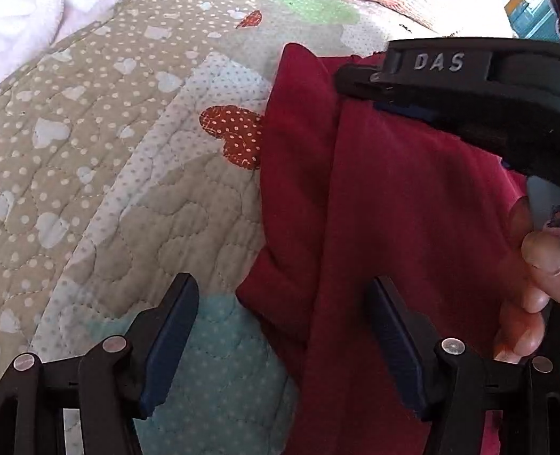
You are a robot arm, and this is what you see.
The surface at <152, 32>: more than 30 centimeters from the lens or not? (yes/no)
no
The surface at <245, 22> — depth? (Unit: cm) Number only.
20.2
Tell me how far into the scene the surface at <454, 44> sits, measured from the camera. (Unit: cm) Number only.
7.3
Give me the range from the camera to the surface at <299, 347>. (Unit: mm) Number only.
115
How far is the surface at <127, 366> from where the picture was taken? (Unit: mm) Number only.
70
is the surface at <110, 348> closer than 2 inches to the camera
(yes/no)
no
